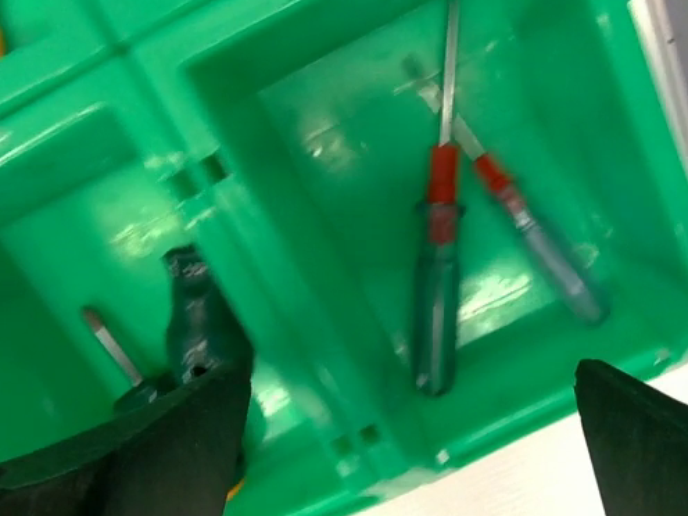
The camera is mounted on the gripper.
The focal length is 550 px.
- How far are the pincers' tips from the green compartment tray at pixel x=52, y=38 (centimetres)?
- 12.4 centimetres
